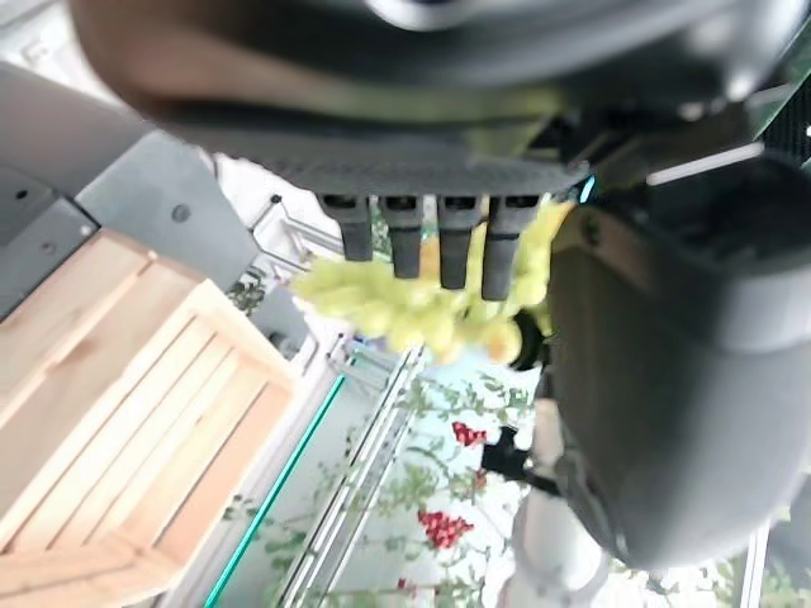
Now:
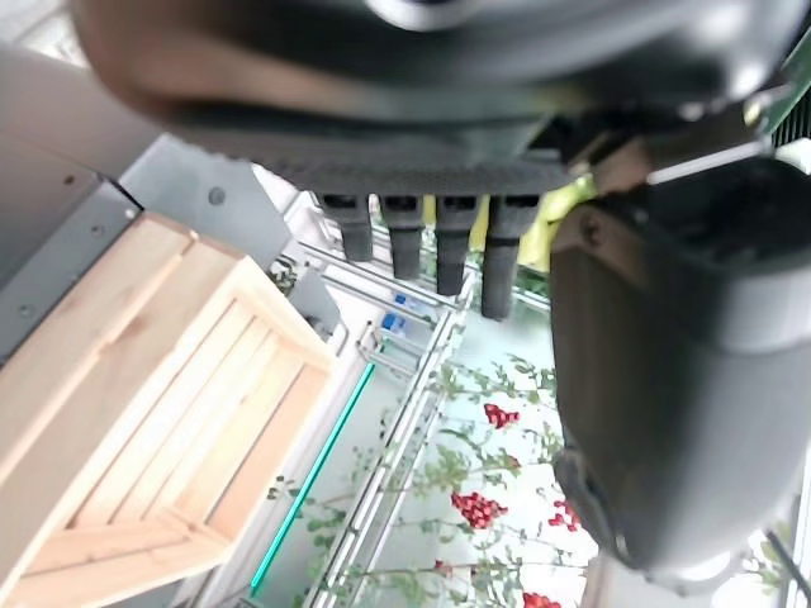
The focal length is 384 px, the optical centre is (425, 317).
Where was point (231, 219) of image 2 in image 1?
[196, 235]
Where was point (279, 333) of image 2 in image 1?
[240, 351]
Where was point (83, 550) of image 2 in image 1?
[18, 578]
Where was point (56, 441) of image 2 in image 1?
out of view
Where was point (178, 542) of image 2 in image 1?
[121, 568]
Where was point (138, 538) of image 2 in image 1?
[79, 565]
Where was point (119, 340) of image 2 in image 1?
[66, 361]
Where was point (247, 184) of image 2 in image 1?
[214, 200]
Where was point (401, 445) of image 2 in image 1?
[366, 463]
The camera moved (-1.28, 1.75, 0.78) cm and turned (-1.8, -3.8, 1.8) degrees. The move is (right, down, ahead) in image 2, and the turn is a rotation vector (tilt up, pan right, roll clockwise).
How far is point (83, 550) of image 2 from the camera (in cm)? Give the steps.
Match in image 1: (18, 578)
Lens distortion: too large to triangulate
Depth ≈ 41.6 cm
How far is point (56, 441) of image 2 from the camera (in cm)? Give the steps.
Match in image 1: out of view, so can't triangulate
Depth ≈ 31.6 cm
